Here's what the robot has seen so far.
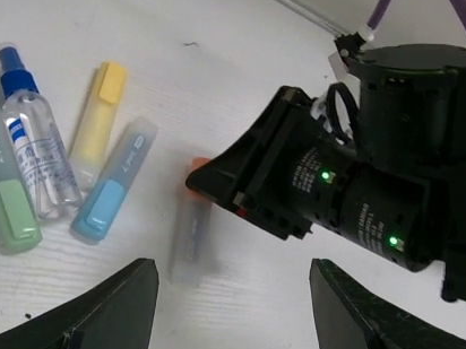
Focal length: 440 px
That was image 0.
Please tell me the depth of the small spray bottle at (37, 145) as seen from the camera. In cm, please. Approximately 31.1 centimetres
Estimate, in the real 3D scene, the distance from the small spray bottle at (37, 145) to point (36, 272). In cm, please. Approximately 8.6 centimetres
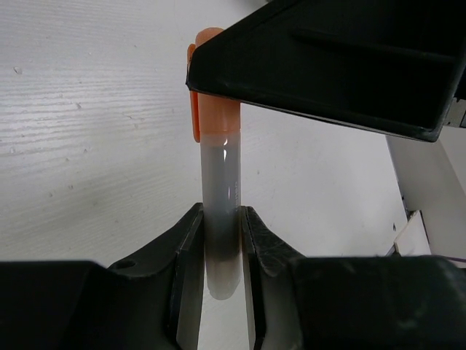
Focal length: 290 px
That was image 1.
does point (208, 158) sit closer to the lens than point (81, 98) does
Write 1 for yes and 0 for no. 1
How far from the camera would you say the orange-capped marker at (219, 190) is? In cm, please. Approximately 11.9 centimetres
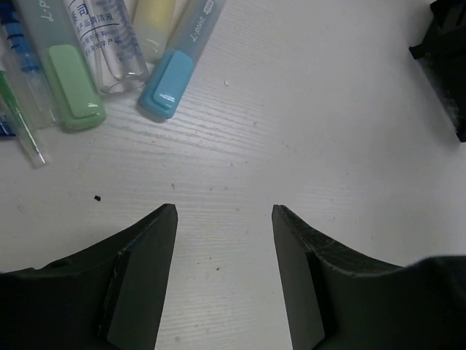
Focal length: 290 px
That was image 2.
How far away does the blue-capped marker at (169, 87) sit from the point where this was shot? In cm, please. Approximately 19.0 centimetres
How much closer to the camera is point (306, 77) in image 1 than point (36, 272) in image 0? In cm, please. 20.7 centimetres
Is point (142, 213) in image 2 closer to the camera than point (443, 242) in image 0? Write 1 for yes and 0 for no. 1
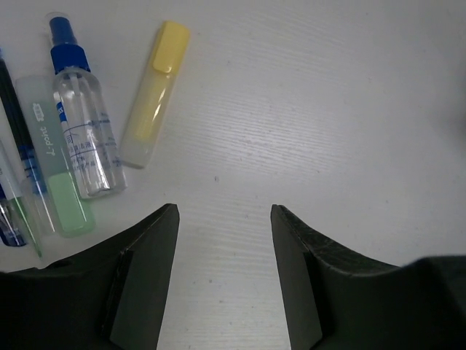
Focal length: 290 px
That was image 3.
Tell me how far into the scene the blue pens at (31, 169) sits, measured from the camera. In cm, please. Approximately 20.1 centimetres
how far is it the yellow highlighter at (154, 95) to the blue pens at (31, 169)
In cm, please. Approximately 10.3 centimetres
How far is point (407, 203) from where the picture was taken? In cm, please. Approximately 28.9 centimetres
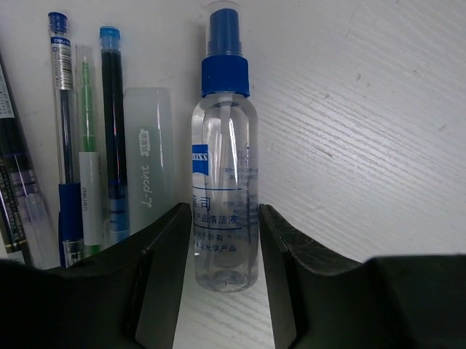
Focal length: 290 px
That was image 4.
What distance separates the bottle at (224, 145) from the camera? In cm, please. Approximately 12.6 centimetres
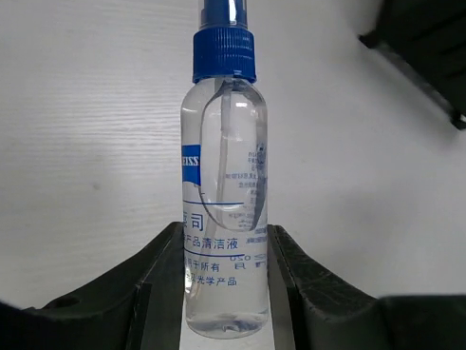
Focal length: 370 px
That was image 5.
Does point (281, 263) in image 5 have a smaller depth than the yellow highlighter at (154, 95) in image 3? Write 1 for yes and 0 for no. 1
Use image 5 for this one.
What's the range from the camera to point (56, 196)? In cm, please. Approximately 22.8 centimetres
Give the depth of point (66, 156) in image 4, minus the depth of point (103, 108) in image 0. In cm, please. -22.2 centimetres
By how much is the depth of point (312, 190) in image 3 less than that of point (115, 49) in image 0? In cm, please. 15.2 centimetres
